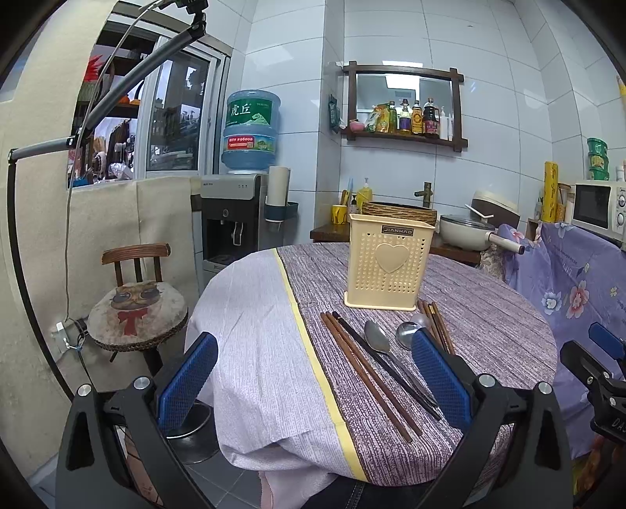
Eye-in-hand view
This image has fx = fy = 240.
Q: So is the surface at column 317, row 403 further from the camera than 48 centimetres, would you say?
A: No
Q: So is the surface at column 403, row 228 further from the camera than 70 centimetres, would you say?
A: No
Q: So is the surface at column 403, row 282 further from the camera than 87 centimetres, would you say?
A: No
Q: So is the surface at column 487, row 292 further from the camera than 80 centimetres, would you say?
A: No
Q: So is the surface at column 262, row 198 further from the camera than 240 centimetres, would you say?
A: No
Q: So is the surface at column 379, row 103 further from the camera than 220 centimetres, would you say?
A: No
Q: I'd like to know the distance between the surface at column 317, row 403 and the surface at column 403, row 228. Use cm. Roughly is fine. Spell it out.
A: Twenty-eight centimetres
Q: What is the Euclidean distance between the surface at column 262, row 198 and the surface at column 379, row 103 (cm)? Roughly is fine. Spell it out.
A: Ninety-nine centimetres
